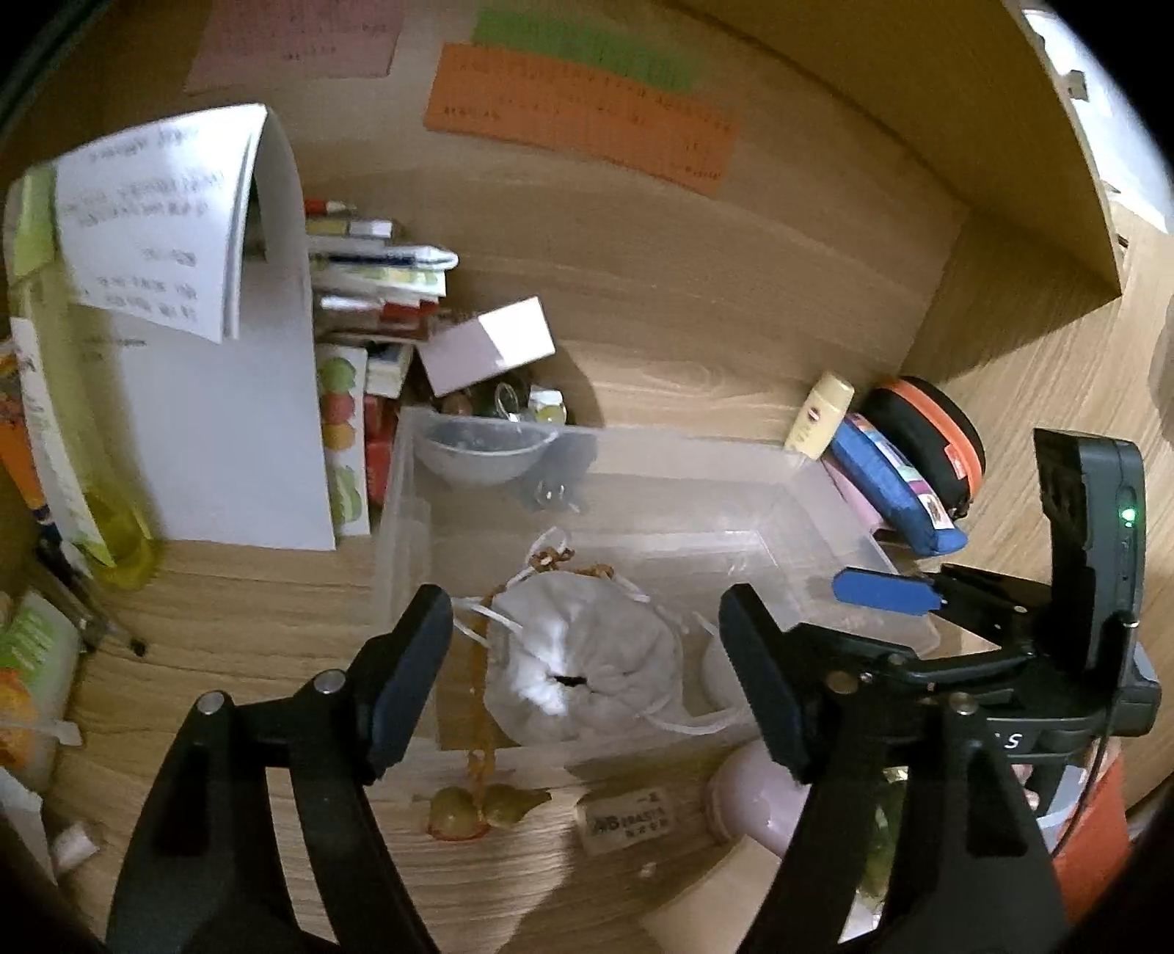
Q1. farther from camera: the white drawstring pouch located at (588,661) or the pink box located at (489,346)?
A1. I'd go with the pink box.

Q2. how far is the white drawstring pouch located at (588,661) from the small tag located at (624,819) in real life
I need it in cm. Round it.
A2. roughly 8 cm

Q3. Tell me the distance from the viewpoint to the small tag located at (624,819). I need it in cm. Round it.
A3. It's about 14 cm away.

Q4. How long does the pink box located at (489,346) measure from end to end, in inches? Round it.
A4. close to 3 in

